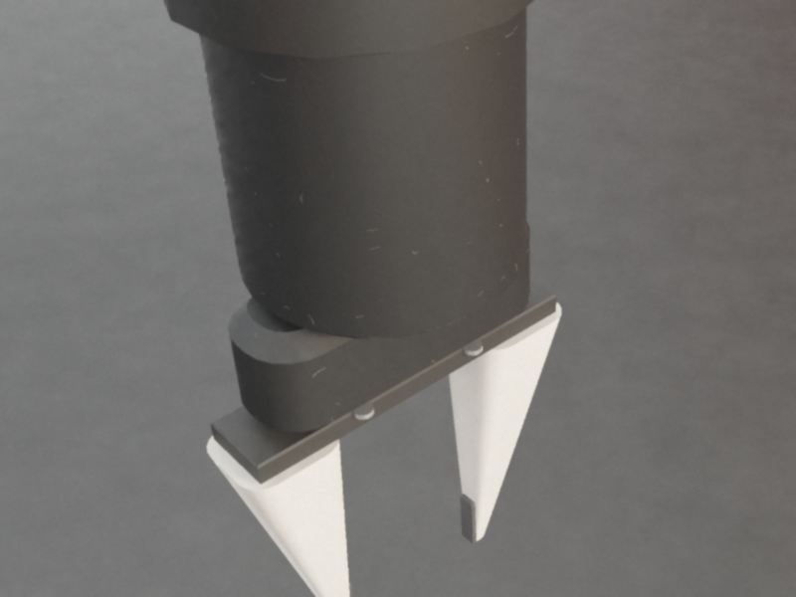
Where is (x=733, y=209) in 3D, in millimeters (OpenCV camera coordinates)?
(352, -93, 1316)

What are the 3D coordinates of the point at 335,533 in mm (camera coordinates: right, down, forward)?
(-15, 58, 312)

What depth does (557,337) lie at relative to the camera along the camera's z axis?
1.11m

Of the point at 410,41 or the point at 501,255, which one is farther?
the point at 501,255

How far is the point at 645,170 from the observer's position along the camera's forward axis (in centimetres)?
139.7

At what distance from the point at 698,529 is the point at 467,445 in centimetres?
59.4

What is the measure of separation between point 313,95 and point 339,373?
7.2 centimetres

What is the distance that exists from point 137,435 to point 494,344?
0.72 metres

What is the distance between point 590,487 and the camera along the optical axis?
3.061 ft

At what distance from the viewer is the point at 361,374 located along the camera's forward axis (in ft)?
0.93

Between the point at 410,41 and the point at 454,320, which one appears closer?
the point at 410,41

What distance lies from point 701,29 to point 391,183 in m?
1.66

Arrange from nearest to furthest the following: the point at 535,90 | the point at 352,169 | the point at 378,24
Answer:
the point at 378,24 → the point at 352,169 → the point at 535,90

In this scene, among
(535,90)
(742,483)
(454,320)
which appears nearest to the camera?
(454,320)

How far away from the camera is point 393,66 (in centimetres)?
22.6

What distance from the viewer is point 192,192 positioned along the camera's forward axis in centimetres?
135.2

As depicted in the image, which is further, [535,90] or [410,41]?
[535,90]

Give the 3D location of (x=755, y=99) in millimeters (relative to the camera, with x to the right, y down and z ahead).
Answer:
(448, -250, 1573)

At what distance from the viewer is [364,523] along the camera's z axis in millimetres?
899

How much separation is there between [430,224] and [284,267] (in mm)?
33

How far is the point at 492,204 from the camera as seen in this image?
255 mm

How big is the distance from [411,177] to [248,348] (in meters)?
0.06

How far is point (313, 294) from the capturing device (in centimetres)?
25.9
